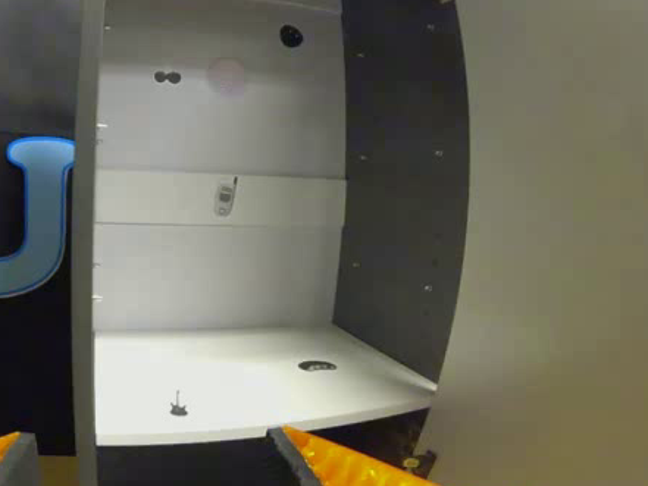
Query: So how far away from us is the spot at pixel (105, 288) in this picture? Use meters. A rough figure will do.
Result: The spot at pixel (105, 288) sits about 0.55 m away.
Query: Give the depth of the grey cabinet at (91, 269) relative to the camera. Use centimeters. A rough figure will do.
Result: I'd estimate 28 cm.
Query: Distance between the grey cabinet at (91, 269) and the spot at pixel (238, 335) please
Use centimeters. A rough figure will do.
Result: Close to 36 cm.
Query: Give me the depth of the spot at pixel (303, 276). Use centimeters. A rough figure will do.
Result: It's 69 cm away.
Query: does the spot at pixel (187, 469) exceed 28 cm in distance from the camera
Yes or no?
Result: yes
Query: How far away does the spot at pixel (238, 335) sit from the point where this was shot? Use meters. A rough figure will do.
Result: It's roughly 0.62 m from the lens.
